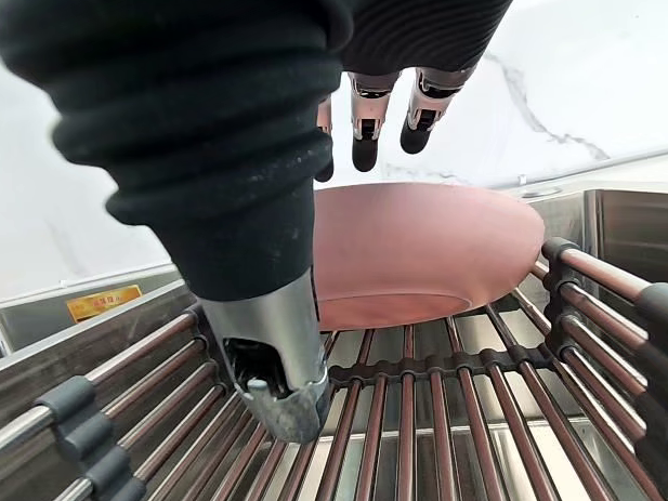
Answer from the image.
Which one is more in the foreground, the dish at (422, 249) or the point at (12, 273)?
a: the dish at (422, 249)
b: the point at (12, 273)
a
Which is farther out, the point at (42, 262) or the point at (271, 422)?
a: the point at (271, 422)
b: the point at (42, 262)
b
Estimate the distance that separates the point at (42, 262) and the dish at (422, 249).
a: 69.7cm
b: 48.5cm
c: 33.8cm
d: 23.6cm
a
